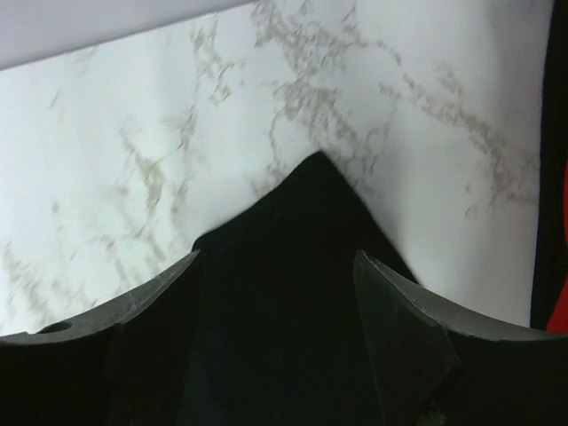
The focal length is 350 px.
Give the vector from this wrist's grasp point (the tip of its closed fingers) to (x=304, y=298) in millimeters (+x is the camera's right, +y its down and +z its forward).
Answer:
(13, 22, 24)

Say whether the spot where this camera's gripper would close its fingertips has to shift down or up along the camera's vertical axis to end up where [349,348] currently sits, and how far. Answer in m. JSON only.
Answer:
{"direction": "down", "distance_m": 0.046}

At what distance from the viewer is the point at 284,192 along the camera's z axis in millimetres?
183

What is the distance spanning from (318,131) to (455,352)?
0.136 metres

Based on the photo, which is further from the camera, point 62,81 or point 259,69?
point 62,81

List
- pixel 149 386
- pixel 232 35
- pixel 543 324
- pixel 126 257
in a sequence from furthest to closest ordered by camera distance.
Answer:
pixel 126 257, pixel 232 35, pixel 543 324, pixel 149 386

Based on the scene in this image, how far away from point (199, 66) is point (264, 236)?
101mm

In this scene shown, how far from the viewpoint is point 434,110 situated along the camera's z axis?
0.551ft

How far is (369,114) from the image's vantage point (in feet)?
0.572

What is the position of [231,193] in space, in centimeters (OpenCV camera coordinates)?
(-2.8, -1.1, 19.1)

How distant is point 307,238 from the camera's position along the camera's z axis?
0.174 metres

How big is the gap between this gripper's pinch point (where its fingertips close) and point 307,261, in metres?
0.029

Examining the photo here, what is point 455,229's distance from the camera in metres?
0.169

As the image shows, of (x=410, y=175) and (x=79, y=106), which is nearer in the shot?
(x=410, y=175)

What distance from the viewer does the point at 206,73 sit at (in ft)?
0.625

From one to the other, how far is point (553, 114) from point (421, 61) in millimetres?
62

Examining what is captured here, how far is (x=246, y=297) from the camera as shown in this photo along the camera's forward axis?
0.591 ft

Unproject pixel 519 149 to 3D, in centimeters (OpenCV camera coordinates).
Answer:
(11.2, -3.0, 16.1)

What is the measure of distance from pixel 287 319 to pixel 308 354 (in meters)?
0.020

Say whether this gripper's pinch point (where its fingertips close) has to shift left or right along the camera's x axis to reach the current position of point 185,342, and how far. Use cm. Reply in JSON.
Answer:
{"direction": "left", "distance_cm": 3.2}

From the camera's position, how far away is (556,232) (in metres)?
0.151

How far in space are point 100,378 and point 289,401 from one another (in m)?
0.137

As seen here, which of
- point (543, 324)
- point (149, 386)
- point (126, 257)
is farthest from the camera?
point (126, 257)

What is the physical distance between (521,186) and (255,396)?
0.170 metres

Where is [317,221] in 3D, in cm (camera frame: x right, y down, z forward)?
(1.8, 0.4, 17.5)

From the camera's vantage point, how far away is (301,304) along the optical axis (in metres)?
0.173

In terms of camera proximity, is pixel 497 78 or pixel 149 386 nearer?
pixel 149 386
